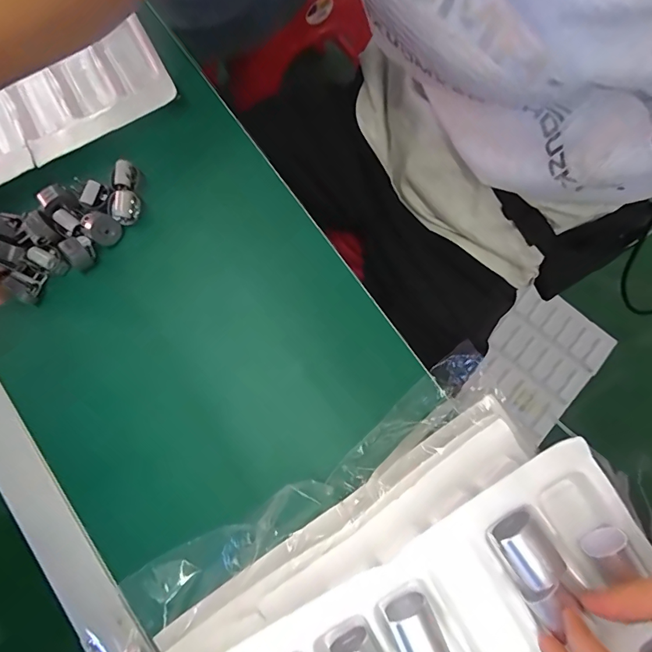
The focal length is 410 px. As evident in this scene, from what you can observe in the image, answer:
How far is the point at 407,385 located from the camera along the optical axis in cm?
34.0

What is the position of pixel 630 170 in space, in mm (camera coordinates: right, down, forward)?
(203, -103, 273)

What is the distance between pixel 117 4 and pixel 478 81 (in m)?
0.271

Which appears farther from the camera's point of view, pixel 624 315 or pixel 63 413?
pixel 624 315

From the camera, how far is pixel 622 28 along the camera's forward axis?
0.673 ft

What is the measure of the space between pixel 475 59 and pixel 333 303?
21.0cm

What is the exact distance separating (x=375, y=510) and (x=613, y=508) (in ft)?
0.522

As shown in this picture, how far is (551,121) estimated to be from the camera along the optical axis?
12.54 inches

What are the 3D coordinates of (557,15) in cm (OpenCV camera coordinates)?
(12.3, -16.5, 21.8)

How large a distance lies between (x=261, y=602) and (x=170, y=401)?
0.170m

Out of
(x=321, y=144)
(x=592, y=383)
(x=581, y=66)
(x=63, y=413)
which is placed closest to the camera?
(x=581, y=66)

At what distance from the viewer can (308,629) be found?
0.857 feet

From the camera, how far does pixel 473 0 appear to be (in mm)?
252

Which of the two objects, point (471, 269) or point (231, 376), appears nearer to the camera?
point (231, 376)

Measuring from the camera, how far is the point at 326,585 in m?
0.295

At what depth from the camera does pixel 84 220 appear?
1.138 feet

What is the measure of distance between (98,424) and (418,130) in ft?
1.366

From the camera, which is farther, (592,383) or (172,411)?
(592,383)

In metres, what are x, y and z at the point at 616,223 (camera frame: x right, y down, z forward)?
(0.317, -0.111, 0.448)

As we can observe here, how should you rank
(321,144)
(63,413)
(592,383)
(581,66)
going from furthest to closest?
(592,383) → (321,144) → (63,413) → (581,66)

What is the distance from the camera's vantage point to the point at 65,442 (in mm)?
327

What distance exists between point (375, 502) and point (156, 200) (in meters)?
0.312

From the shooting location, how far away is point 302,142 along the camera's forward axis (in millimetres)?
485
